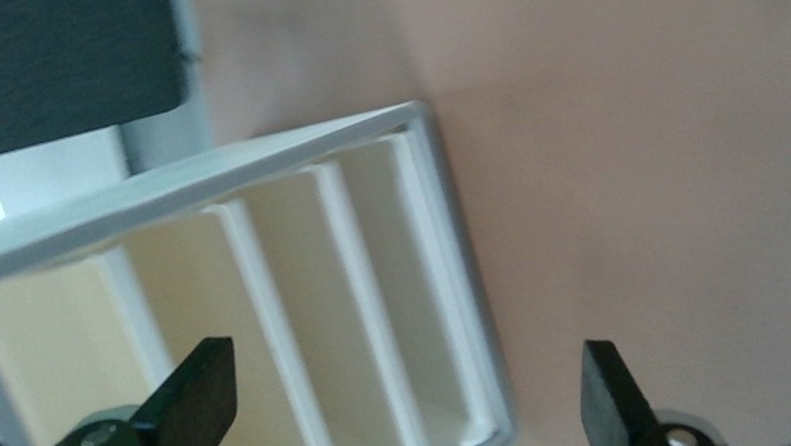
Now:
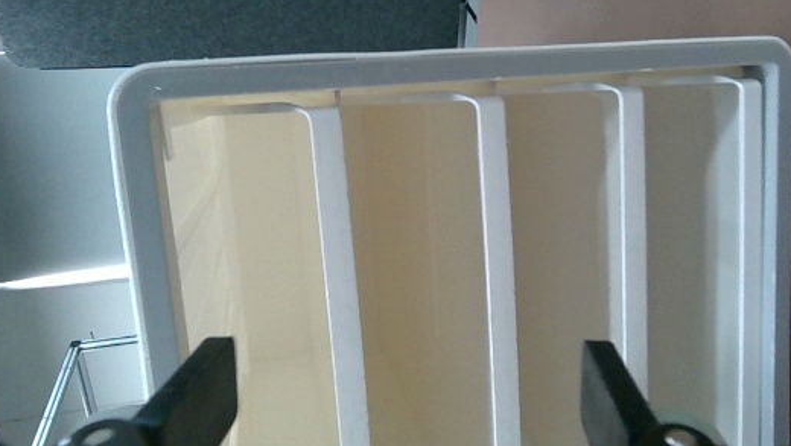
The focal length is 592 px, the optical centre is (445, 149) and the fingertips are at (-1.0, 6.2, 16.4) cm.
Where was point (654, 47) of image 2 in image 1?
[334, 133]
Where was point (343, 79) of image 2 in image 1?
[118, 227]
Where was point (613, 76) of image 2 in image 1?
[314, 160]
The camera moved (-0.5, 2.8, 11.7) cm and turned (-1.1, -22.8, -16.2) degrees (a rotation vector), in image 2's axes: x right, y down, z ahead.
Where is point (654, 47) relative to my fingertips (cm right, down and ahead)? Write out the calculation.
Same point in image 1: (334, 133)
Lens distortion: small
Corrected for the turn = (334, 133) rotated by (1.1, 22.8, 16.2) degrees = (580, 125)
Parallax in y = 125 - 47 = 78 px
Pixels from centre = 125 - 149 = -24 px
Depth = (focal length · move down - pixels from centre · move ahead) / parallax = (592 · 2.8 - (-24) · 11.7) / 78 = (1657.6 - (-280.8)) / 78 = 1938.4 / 78 = 24.9 cm
Right of the camera = (x - centre x) · depth / focal length = (654 - 445) · 24.9 / 592 = 8.8 cm
Down from the camera = (y - centre y) · depth / focal length = (47 - 149) · 24.9 / 592 = -4.3 cm
From the fingertips = (right, down, depth) - fingertips = (8.8, -4.3, 24.9) - (-1.0, 6.2, 16.4) = (9.8, -10.5, 8.5) cm
Between the fingers? no
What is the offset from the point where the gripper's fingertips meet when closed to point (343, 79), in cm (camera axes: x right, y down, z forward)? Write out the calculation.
Same point in image 1: (118, 227)
Lens distortion: small
Corrected for the turn = (118, 227) rotated by (1.1, 22.8, 16.2) degrees = (373, 155)
Parallax in y = 155 - 79 = 76 px
Pixels from centre = 155 - 149 = 6 px
Depth = (focal length · move down - pixels from centre · move ahead) / parallax = (592 · 2.8 - 6 · 11.7) / 76 = (1657.6 - 70.2) / 76 = 1587.4 / 76 = 20.9 cm
Right of the camera = (x - centre x) · depth / focal length = (343 - 445) · 20.9 / 592 = -3.6 cm
Down from the camera = (y - centre y) · depth / focal length = (79 - 149) · 20.9 / 592 = -2.5 cm
From the fingertips = (right, down, depth) - fingertips = (-3.6, -2.5, 20.9) - (-1.0, 6.2, 16.4) = (-2.6, -8.7, 4.5) cm
Between the fingers? no
